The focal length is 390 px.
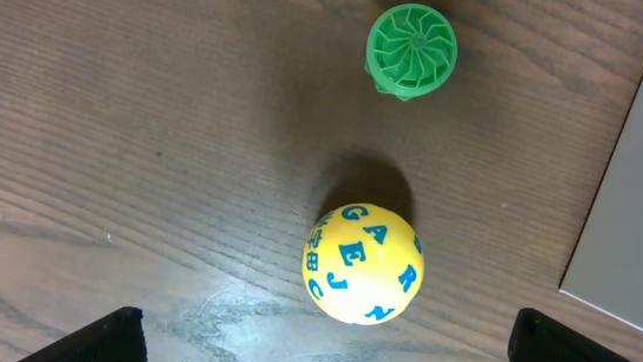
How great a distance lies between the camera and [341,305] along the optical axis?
187 millimetres

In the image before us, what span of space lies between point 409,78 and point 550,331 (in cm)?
16.8

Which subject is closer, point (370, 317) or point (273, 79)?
point (370, 317)

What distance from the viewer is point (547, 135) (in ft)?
0.81

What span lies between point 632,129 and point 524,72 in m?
0.08

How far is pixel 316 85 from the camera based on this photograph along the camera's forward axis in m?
0.24

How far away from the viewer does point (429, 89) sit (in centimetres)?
22.2

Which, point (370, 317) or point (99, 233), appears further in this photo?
point (99, 233)

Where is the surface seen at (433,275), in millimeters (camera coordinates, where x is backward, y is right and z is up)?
(-247, 72, -61)

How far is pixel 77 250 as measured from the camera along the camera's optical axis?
24.2cm

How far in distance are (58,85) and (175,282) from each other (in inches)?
5.63

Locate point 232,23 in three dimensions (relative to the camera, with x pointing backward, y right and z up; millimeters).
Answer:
(-242, -56, 98)

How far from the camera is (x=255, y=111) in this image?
24.3 centimetres

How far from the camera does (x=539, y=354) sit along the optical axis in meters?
0.08

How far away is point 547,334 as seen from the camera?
0.08m

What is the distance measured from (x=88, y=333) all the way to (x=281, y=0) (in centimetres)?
22.0

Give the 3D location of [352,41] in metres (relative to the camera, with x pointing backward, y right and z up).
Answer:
(-0.243, 0.020, 0.087)

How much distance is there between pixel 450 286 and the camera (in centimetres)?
24.7

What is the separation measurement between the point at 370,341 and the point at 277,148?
139 millimetres

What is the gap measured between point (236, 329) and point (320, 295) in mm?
85

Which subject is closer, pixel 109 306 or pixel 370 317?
pixel 370 317
